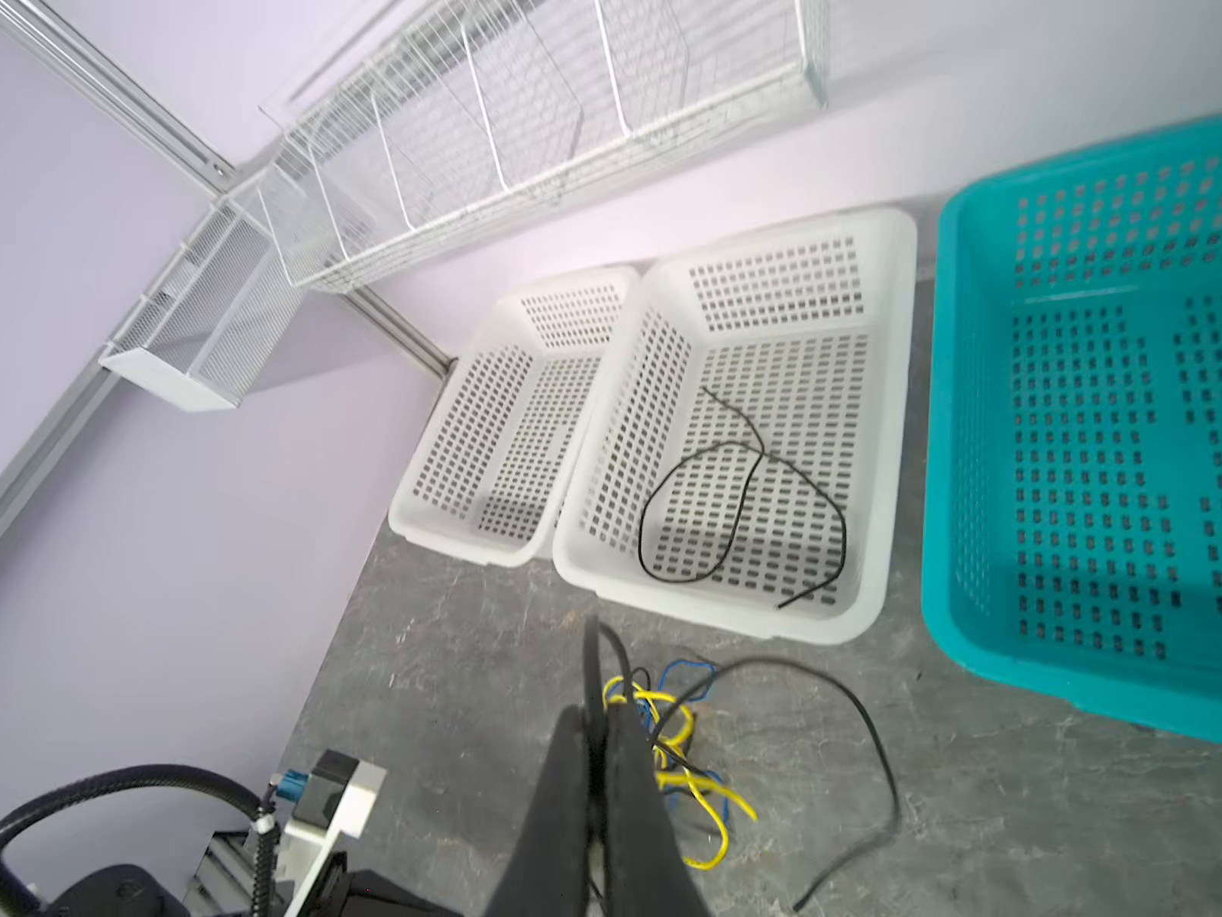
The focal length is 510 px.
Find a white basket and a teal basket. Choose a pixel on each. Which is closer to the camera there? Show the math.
White basket: at (775, 316), depth: about 55.4 cm
Teal basket: at (1121, 479), depth: about 35.4 cm
Compare the depths: 35.4 < 55.4
Closer: teal basket
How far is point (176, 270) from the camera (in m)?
0.65
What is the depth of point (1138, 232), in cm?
37.6
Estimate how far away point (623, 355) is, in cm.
53.6
